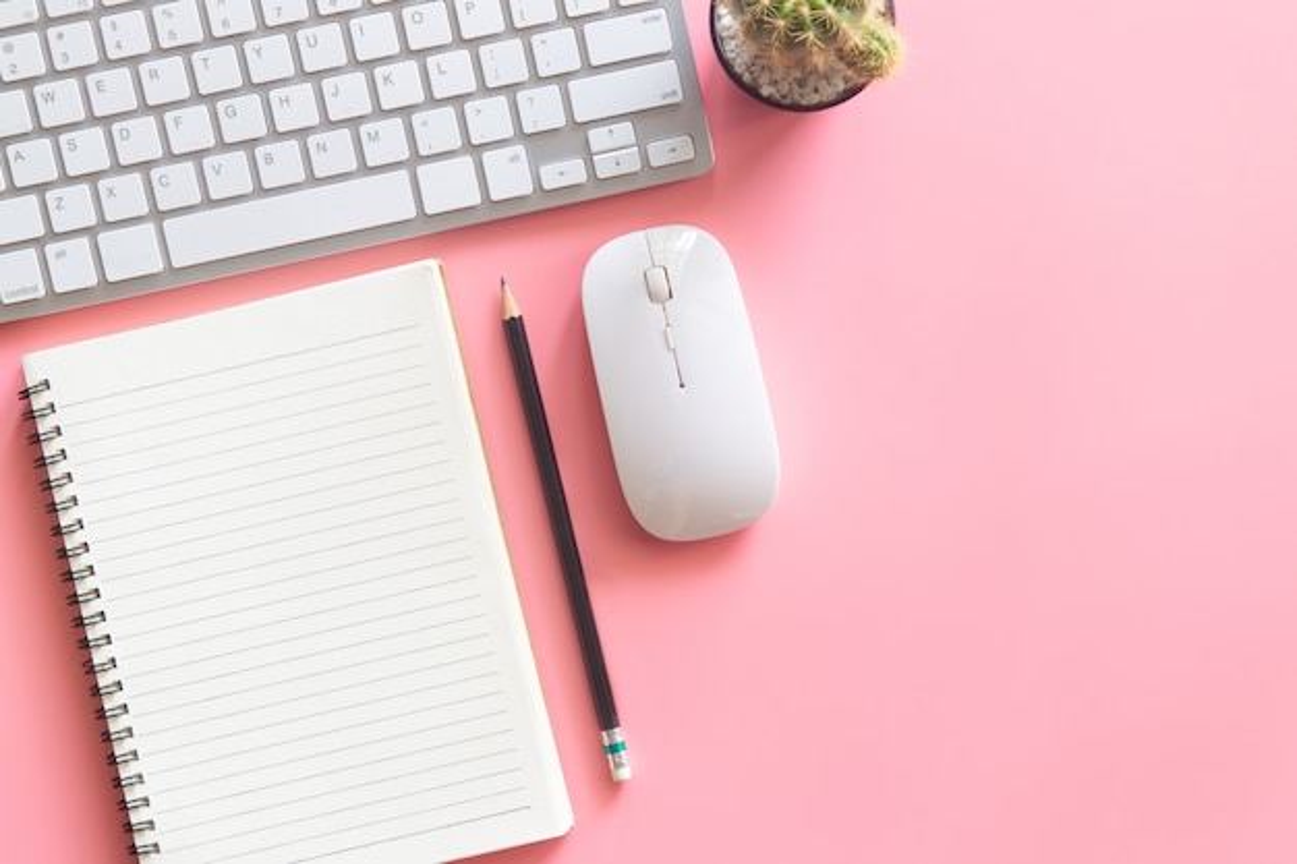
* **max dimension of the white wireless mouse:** 110 millimetres
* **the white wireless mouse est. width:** 56 millimetres
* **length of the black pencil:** 185 millimetres
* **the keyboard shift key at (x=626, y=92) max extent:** 39 millimetres
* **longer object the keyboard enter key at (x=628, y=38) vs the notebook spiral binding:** The notebook spiral binding
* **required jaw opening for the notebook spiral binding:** 12 millimetres
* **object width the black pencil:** 8 millimetres
